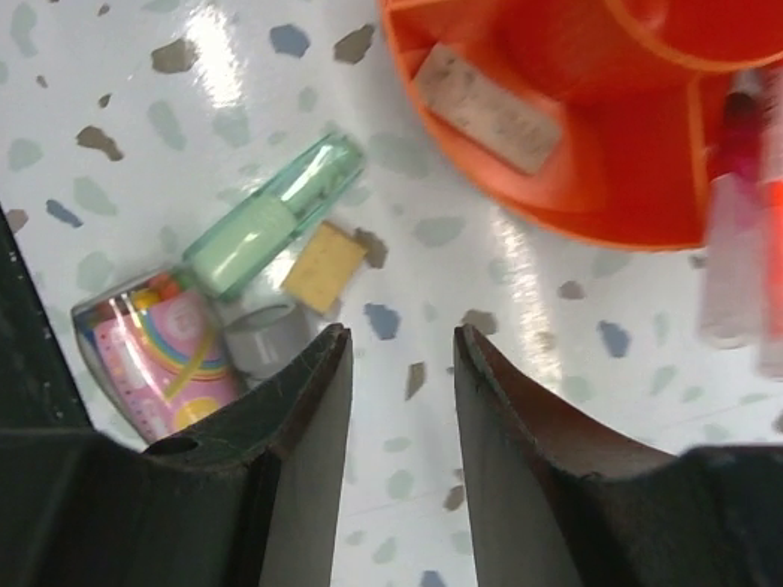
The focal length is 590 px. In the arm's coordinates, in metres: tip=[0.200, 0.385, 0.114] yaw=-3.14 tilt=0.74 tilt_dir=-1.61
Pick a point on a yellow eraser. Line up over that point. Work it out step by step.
Yellow eraser: pixel (326, 265)
Going straight down, the gripper lands at: (394, 274)
Error right in the image ≈ -0.027 m
Error up in the image ≈ 0.006 m
Image right, in the arm's axes = (cos(yaw), sin(yaw)) = (cos(-3.14), sin(-3.14)) = (-1.000, -0.002)
Image up, in the arm's axes = (-sin(yaw), cos(yaw)) = (0.002, -1.000)
Move = error right × image right + error up × image up = -0.027 × (-1.000, -0.002) + 0.006 × (0.002, -1.000) = (0.027, -0.006) m
New position = tip + move = (0.200, 0.385) + (0.027, -0.006) = (0.227, 0.379) m
Length of the move = √(0.027² + (-0.006)²) = 0.028 m
Already lined up (within 0.02 m)? 0.028 ≥ 0.02, so no
